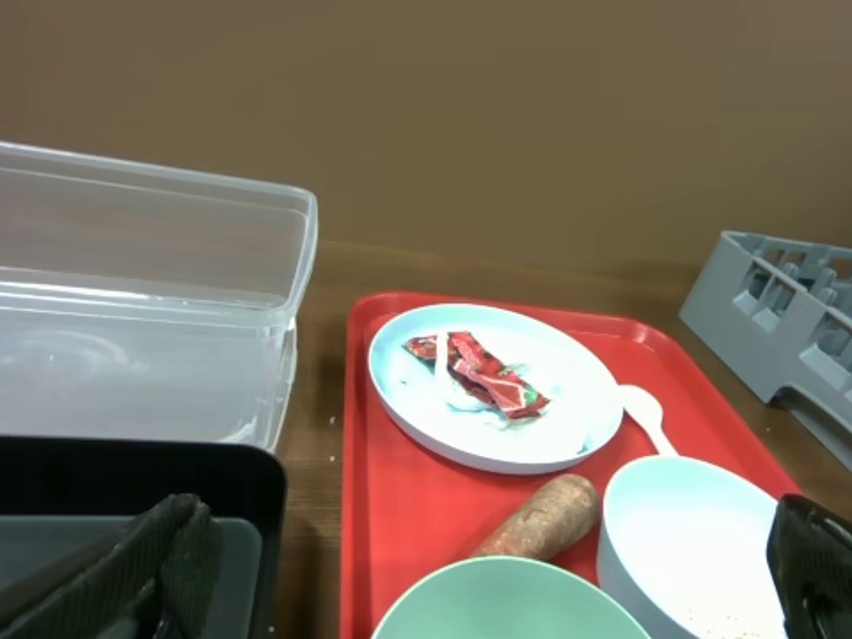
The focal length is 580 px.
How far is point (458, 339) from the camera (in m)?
0.447
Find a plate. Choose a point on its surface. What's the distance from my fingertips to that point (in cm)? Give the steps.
Where the fingertips would meet: at (488, 525), depth ≈ 9.5 cm
Plate: at (538, 446), depth ≈ 37.7 cm
Ahead = object depth - fingertip depth = 37.7 - 9.5 = 28.2 cm
Right of the fingertips ≈ 3.0 cm
Down from the fingertips ≈ 4.8 cm
Total distance = sqrt(ahead^2 + right^2 + down^2) = sqrt(28.2^2 + 3.0^2 + 4.8^2) = 28.8 cm
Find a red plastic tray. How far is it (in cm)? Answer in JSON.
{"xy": [428, 504], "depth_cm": 32.0}
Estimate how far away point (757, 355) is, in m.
0.520
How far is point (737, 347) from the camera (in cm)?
54.3
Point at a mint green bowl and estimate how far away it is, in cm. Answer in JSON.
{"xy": [506, 597], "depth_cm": 24.3}
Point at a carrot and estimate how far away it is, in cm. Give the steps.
Pixel: (554, 520)
Edge pixels: (520, 507), (561, 551)
Size in pixels = sqrt((561 - 520)^2 + (551 - 507)^2) = 60 px
Real size ≈ 3.0 cm
Distance = focal length * real size / size in pixels = 580 * 3.0 / 60 = 29.0 cm
